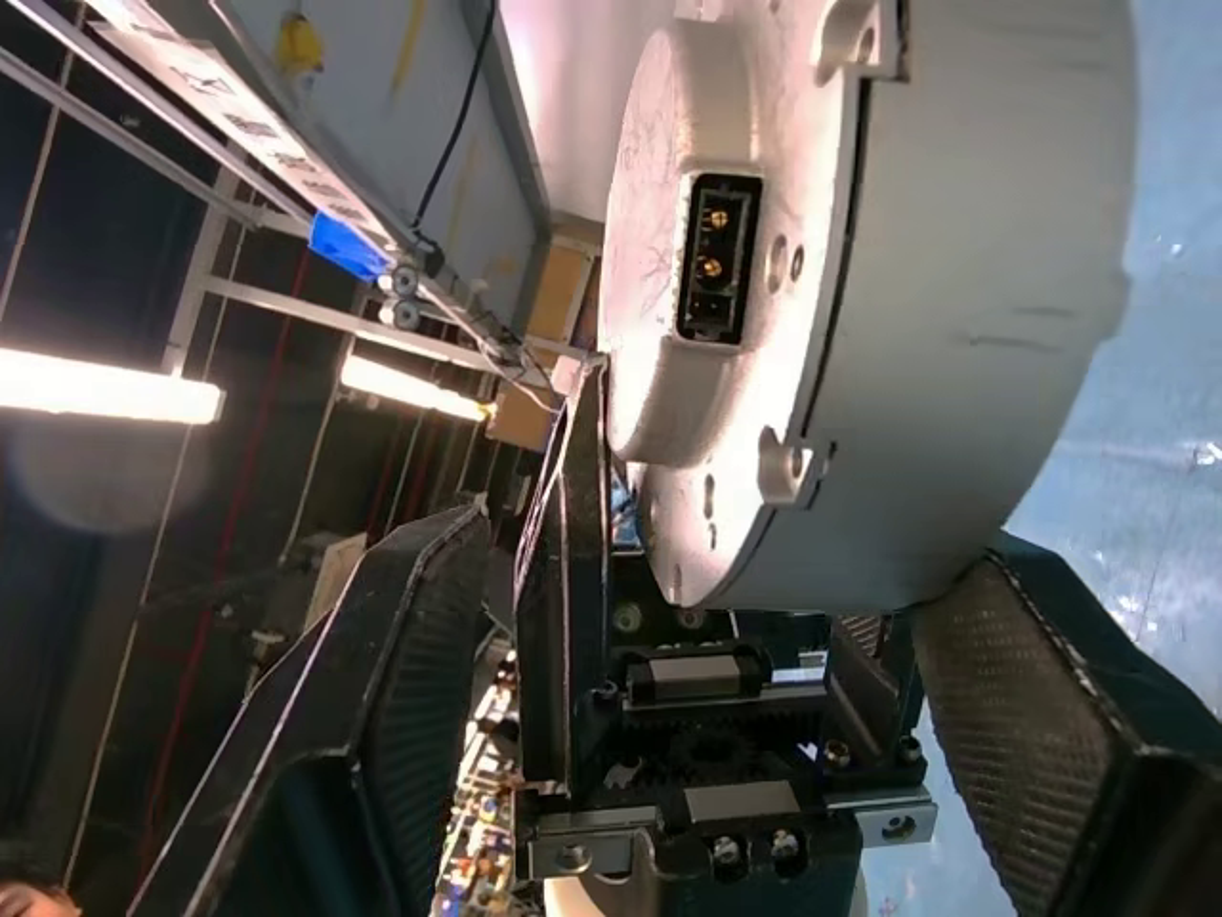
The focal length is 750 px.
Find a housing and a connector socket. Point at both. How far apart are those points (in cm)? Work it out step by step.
Housing: pixel (993, 287), depth ≈ 6.2 cm
Connector socket: pixel (724, 251), depth ≈ 7.4 cm
Gap in the image plane ≈ 2.1 cm
Depth gap = 7.4 − 6.2 = 1.2 cm
Straight-line distance = √(gap in the image plane² + depth gap²) = √(2.1² + 1.2²) = 2.4 cm
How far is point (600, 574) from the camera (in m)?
0.117
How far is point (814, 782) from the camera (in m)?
0.118
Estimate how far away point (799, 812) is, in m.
0.113
